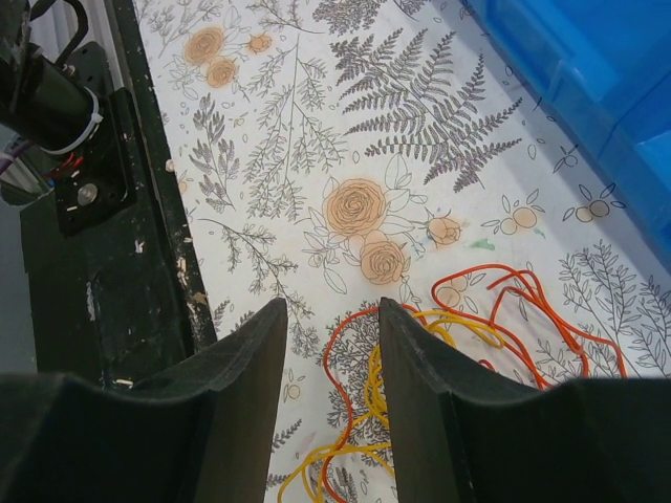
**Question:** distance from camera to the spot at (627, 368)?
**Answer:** 19.0 cm

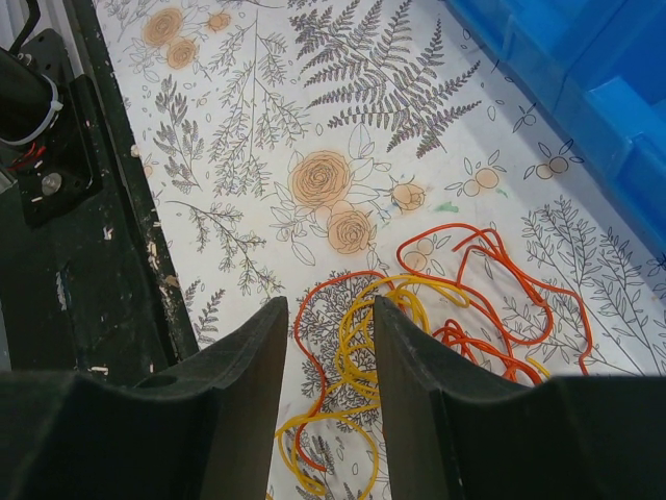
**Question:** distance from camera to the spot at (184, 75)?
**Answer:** 31.7 cm

